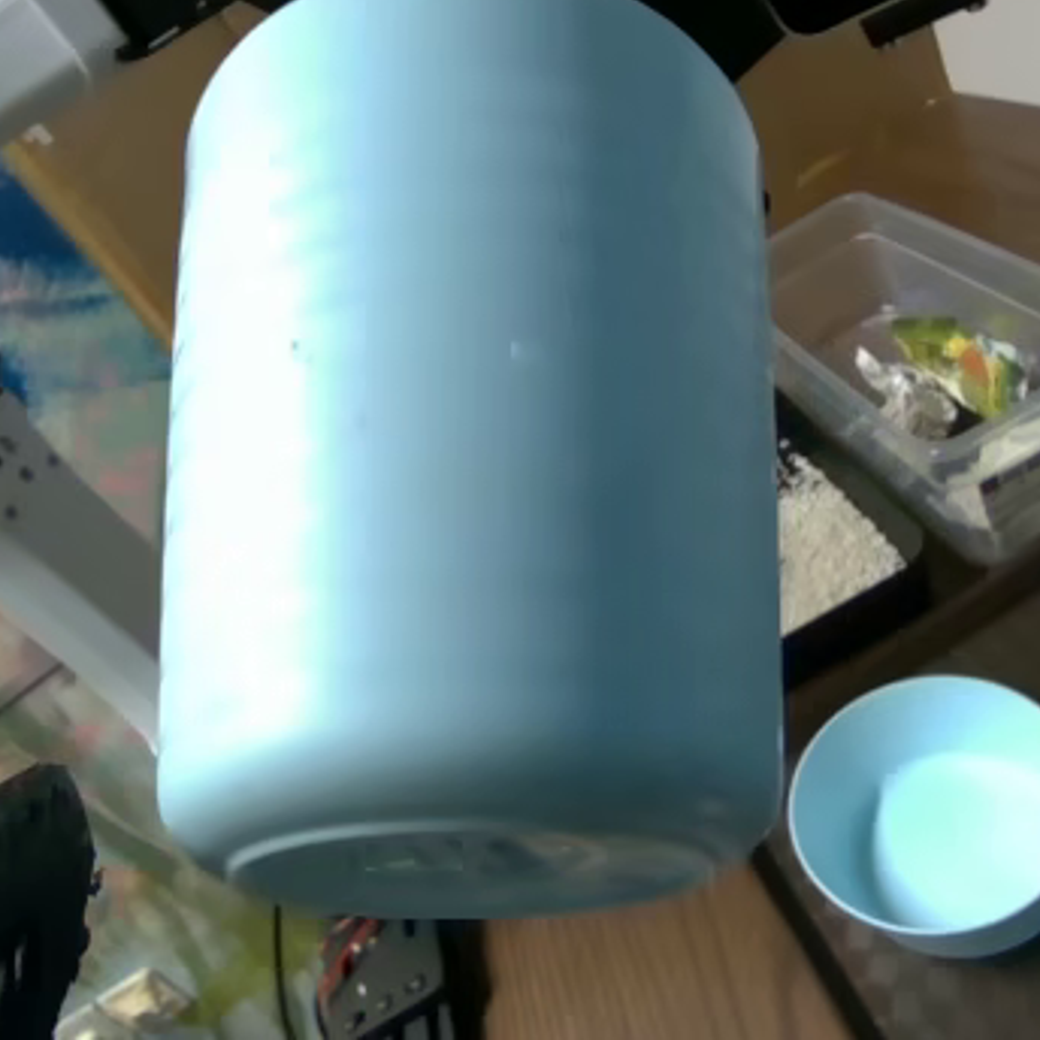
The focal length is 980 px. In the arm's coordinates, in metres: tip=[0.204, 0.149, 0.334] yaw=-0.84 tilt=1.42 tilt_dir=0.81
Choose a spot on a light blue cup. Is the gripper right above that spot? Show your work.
Light blue cup: pixel (932, 766)
Going straight down, the gripper lands at: (548, 851)
Offset right in the image: about 0.019 m
Offset up in the image: about 0.243 m
Image right, in the arm's axes = (cos(yaw), sin(yaw)) = (cos(-0.84), sin(-0.84)) = (0.667, -0.745)
Image up, in the arm's axes = (-sin(yaw), cos(yaw)) = (0.745, 0.667)
Move = offset right * image right + offset up * image up = 0.019 * (0.667, -0.745) + 0.243 * (0.745, 0.667) = (0.194, 0.148) m
Target = tip + move = (0.204, 0.149) + (0.194, 0.148) = (0.398, 0.297) m
Distance to move = sqrt(0.194^2 + 0.148^2) = 0.244 m
Lined up (within 0.02 m)? 0.244 >= 0.02, so no
